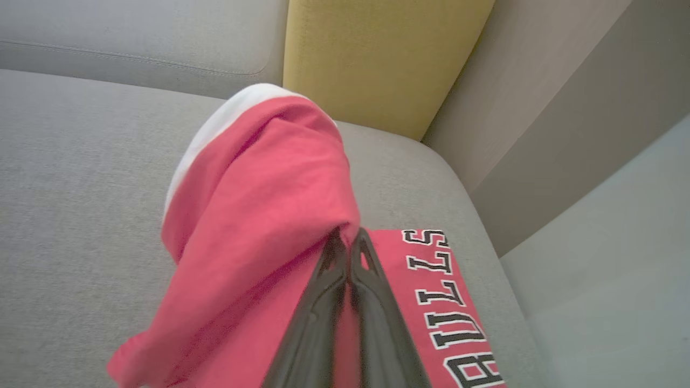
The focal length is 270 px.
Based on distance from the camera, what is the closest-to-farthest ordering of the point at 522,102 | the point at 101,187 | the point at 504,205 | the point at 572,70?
1. the point at 101,187
2. the point at 572,70
3. the point at 522,102
4. the point at 504,205

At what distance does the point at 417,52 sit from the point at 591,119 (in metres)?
0.26

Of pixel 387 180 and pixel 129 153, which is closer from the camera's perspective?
pixel 129 153

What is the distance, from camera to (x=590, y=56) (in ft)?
0.94

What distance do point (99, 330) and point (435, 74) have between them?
531 mm

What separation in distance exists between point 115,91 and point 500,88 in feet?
1.81

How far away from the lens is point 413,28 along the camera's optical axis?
0.39 metres

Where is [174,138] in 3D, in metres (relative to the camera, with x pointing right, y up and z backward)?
(-0.193, 0.087, -0.296)

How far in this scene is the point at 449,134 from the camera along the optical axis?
0.52 metres

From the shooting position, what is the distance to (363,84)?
45.3cm

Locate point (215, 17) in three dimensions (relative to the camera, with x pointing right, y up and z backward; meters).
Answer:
(-0.278, 0.423, -0.552)

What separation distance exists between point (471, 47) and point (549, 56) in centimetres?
12.6

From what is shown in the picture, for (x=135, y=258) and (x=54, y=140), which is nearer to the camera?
(x=135, y=258)

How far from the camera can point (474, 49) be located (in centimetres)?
47.1

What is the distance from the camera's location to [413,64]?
433 millimetres

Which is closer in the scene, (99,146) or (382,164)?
(99,146)

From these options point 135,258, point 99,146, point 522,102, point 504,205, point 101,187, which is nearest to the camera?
point 135,258

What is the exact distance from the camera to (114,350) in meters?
0.17

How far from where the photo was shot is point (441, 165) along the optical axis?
1.483 ft

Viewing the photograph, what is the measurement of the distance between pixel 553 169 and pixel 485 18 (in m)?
0.25

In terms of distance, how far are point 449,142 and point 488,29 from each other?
0.20 metres

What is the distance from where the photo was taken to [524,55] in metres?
0.38

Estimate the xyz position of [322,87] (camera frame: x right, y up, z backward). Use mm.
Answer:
(-41, 224, -461)
